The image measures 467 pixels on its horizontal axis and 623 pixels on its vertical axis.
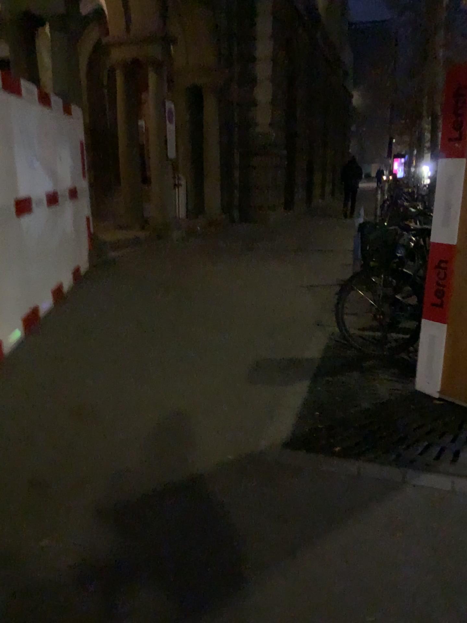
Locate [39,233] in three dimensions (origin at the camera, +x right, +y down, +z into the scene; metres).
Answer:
(-1.79, -0.66, 4.75)

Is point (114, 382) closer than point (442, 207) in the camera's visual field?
No

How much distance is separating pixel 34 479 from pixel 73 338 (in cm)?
203

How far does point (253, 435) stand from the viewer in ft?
9.49

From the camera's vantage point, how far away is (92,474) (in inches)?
97.5

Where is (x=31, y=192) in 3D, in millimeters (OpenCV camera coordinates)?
(-1792, -1002, 4590)

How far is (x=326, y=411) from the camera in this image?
3205 millimetres

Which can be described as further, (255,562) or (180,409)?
(180,409)

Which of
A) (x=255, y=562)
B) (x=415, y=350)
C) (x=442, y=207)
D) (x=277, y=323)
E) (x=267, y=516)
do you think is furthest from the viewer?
(x=277, y=323)

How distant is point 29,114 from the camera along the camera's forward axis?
180 inches

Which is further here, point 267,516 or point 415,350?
point 415,350

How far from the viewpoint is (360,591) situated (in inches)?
70.1

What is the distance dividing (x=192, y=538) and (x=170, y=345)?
7.44 feet

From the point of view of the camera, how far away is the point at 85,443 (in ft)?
9.06

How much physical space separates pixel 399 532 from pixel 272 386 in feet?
5.09

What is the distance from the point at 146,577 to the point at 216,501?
507 millimetres

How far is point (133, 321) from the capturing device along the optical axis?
15.8 ft

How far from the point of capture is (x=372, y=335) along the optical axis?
396cm

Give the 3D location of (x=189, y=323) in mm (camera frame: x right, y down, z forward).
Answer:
(-397, 176, 4770)

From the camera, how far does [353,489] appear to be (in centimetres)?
238

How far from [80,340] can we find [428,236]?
9.22 ft

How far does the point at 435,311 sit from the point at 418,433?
2.57ft

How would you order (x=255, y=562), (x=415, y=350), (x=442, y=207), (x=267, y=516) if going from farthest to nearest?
(x=415, y=350), (x=442, y=207), (x=267, y=516), (x=255, y=562)
